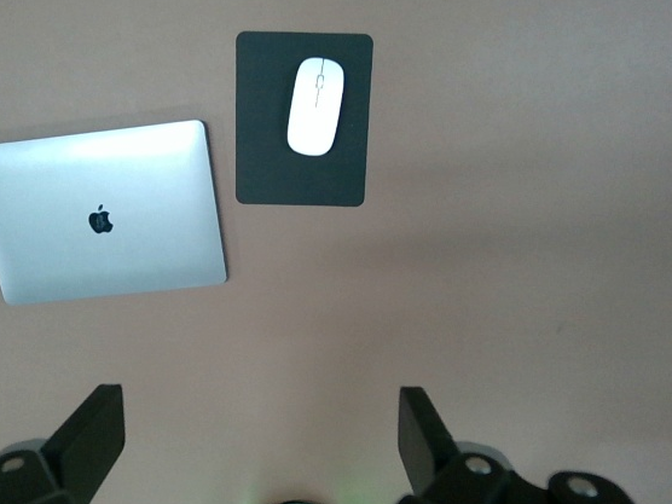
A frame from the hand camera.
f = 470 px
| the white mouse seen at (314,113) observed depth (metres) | 0.559 |
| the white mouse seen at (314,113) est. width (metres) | 0.058 |
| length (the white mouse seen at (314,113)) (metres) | 0.114 |
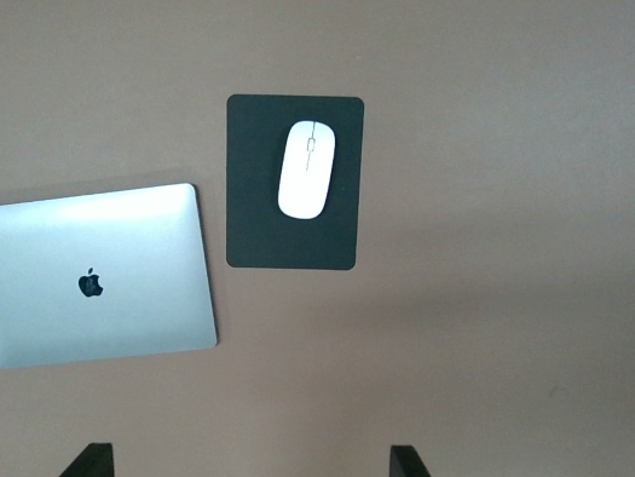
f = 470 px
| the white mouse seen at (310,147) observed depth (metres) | 0.549 |
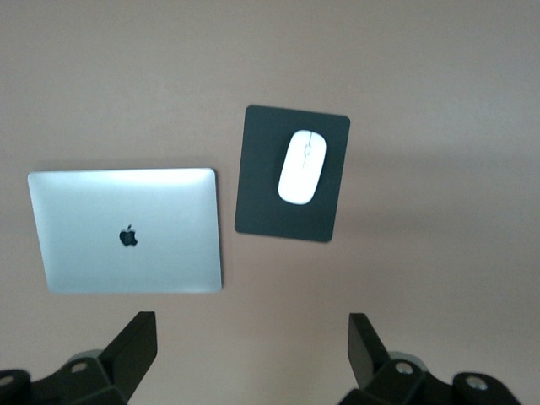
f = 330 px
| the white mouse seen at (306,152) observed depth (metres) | 0.499 |
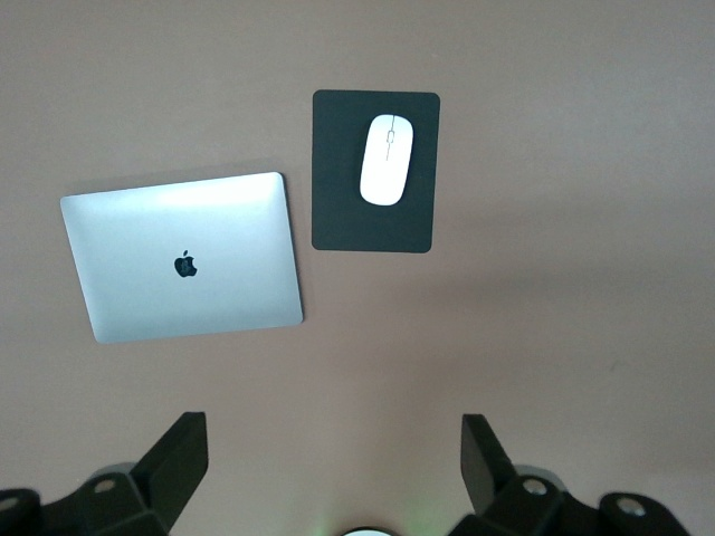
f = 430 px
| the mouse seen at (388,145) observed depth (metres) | 0.548 |
